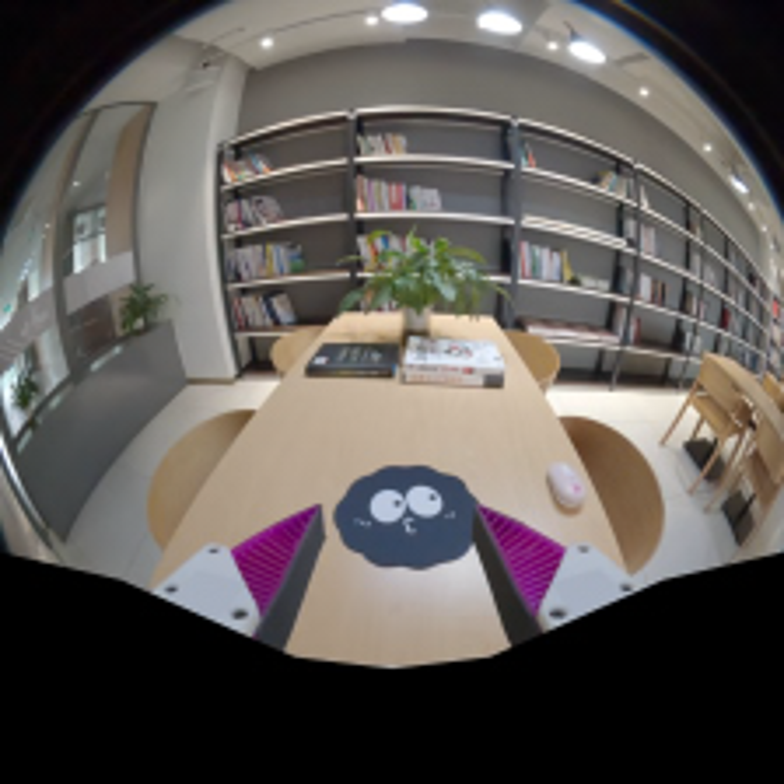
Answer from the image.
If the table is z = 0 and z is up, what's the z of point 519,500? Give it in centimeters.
0.0 cm
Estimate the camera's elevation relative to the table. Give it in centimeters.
37.9 cm
